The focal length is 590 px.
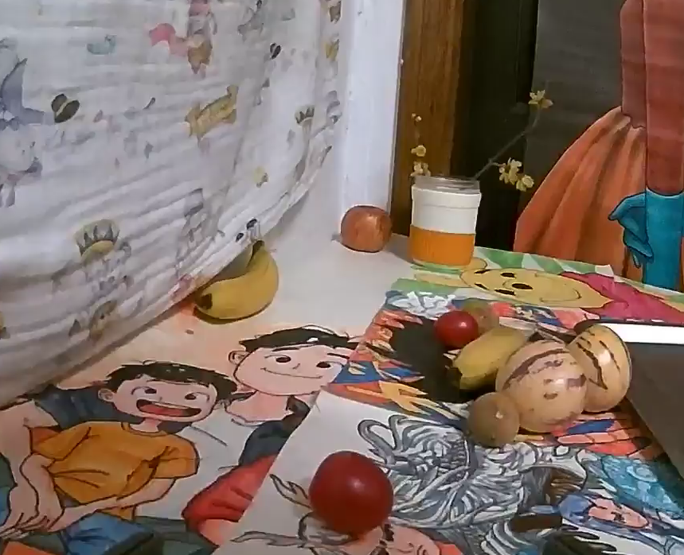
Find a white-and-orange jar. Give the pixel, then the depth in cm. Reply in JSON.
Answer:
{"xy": [444, 219], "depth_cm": 68.3}

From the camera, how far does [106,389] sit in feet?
1.016

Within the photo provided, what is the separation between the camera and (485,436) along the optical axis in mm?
285

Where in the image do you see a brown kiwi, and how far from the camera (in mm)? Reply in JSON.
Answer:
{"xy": [494, 420], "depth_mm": 282}

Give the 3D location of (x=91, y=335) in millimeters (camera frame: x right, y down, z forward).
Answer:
(-137, 28, 305)

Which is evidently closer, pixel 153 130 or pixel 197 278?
pixel 153 130

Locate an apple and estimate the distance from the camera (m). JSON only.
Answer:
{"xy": [367, 227], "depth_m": 0.739}

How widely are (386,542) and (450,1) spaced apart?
71.6cm

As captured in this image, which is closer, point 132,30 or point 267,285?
point 132,30

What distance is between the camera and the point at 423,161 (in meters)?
0.783

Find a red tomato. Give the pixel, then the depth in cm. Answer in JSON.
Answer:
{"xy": [349, 491], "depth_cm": 20.7}

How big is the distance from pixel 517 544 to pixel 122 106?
0.288 metres

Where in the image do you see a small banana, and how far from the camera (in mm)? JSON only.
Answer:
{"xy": [486, 355], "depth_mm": 354}

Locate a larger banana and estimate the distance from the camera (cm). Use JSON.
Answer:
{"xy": [241, 291], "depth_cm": 45.6}

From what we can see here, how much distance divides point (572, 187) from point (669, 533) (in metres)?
0.809

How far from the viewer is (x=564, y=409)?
28.8 centimetres

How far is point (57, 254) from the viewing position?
0.865 feet

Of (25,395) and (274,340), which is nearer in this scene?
(25,395)

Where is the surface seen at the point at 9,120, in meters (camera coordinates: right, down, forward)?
(-0.145, -0.077, 0.228)

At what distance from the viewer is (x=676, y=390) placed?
0.374m

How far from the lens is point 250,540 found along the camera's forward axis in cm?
20.3

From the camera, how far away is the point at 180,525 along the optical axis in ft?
0.681

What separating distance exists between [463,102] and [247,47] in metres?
0.471
